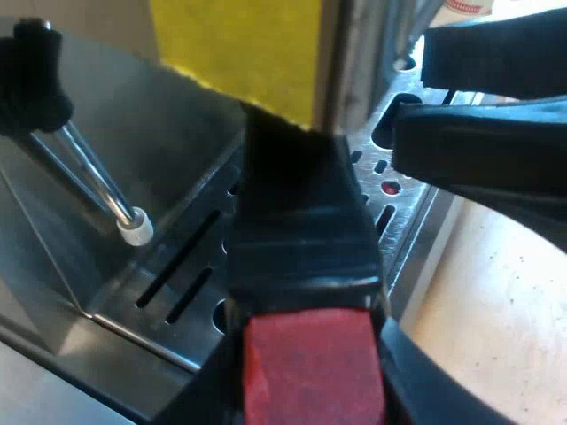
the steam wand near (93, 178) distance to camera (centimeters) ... 20
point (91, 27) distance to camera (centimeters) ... 9
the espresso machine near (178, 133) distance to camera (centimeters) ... 26
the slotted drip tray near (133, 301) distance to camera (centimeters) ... 25
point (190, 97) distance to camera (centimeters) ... 26
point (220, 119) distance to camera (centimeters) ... 30
